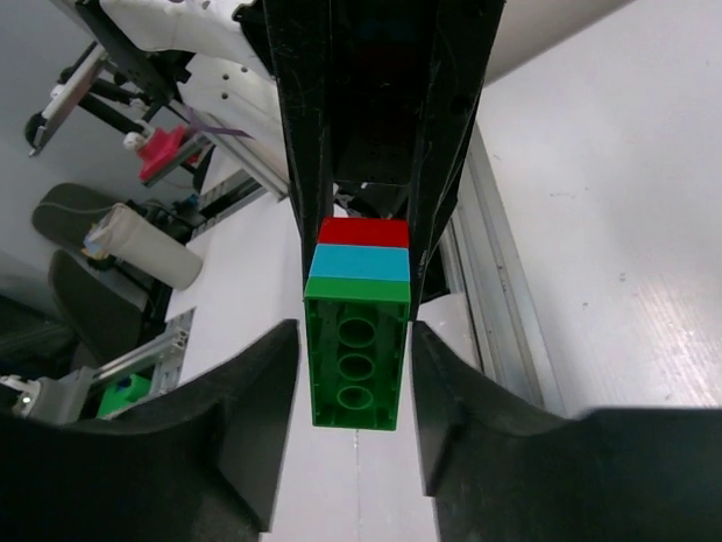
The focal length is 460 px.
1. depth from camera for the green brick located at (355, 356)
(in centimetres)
15.1 cm.
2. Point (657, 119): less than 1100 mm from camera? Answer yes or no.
Yes.
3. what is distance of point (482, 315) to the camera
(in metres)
0.488 m.
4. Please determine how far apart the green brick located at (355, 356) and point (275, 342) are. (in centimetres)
3.8 cm.
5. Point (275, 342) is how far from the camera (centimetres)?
12.0 cm.
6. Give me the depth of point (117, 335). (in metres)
1.822 m.
